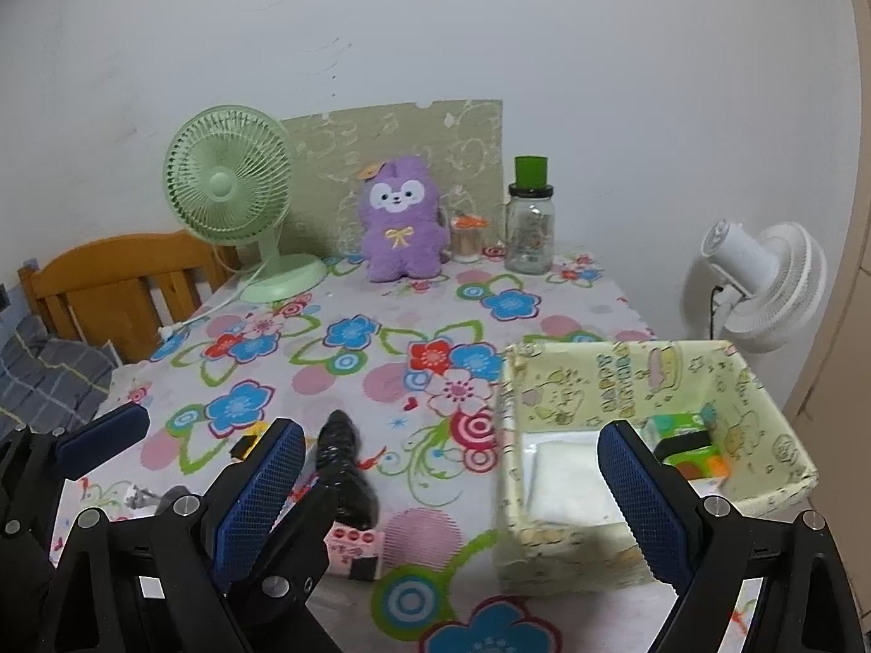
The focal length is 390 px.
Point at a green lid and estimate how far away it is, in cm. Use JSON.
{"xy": [532, 167], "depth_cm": 55.0}
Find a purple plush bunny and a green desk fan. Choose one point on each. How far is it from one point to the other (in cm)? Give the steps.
Purple plush bunny: pixel (406, 238), depth ≈ 60.5 cm
Green desk fan: pixel (230, 156), depth ≈ 44.3 cm
Gap across the image ≈ 25.4 cm
Depth gap = 60.5 - 44.3 = 16.2 cm
Straight-line distance = √(gap across the image² + depth gap²) = √(25.4² + 16.2²) = 30.1 cm
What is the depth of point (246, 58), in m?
0.546
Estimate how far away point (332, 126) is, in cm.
63.4
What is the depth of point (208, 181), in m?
0.446
